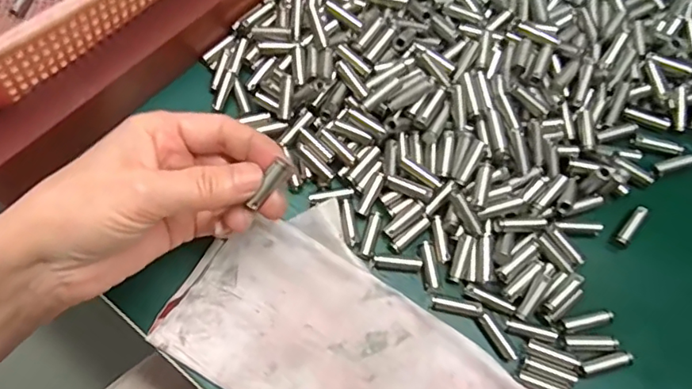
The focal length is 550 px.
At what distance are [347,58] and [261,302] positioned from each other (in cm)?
14.2

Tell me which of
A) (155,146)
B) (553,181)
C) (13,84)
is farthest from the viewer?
(553,181)

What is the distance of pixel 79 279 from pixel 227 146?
0.085 m

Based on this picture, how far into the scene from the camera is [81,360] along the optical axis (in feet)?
1.645

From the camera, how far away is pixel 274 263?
28.7cm

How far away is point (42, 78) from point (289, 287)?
0.173 m

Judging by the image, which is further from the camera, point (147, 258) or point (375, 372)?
point (375, 372)

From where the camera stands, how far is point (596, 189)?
0.317 metres

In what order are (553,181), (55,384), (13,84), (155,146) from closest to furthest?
(155,146), (13,84), (553,181), (55,384)

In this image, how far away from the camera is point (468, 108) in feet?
1.009

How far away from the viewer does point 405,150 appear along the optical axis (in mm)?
309

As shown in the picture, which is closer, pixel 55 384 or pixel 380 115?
pixel 380 115

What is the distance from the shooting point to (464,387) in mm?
279

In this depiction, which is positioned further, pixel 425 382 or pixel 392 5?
pixel 392 5

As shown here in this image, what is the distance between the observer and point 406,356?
0.279 metres

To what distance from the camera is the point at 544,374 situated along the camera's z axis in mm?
280

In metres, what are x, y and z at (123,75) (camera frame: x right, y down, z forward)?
(-0.120, -0.064, 0.282)

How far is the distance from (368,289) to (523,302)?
75mm

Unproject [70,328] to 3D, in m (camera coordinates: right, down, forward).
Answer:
(-0.263, 0.129, 0.498)

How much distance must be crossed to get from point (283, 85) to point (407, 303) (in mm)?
136

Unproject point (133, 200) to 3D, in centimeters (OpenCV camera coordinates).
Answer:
(-8.3, 0.3, 20.7)

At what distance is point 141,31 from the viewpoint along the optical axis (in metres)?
0.288

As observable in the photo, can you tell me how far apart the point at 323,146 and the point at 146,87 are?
0.110m
